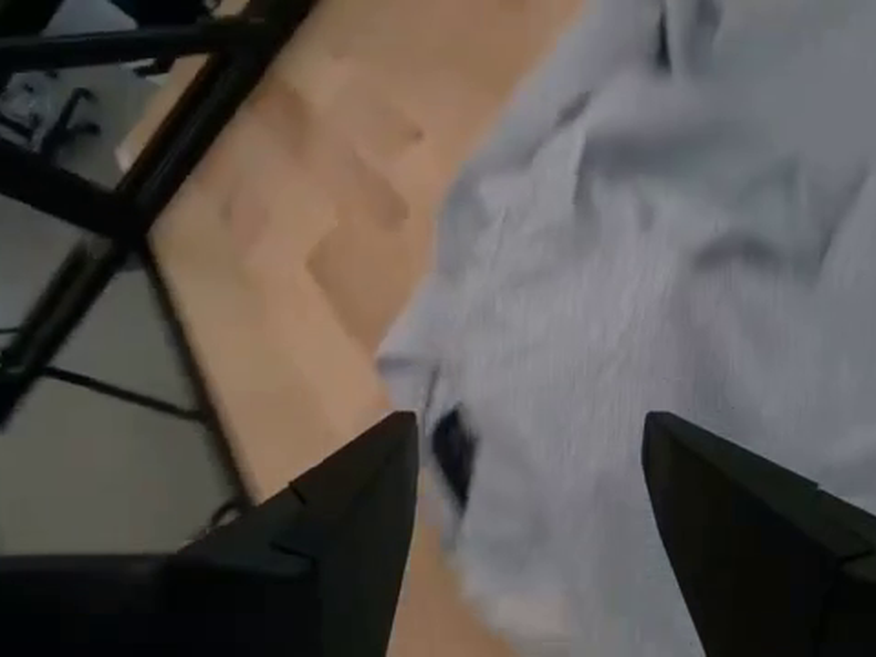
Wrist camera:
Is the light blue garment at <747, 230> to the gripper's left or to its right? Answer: right
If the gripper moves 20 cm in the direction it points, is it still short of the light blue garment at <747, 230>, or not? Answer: nope
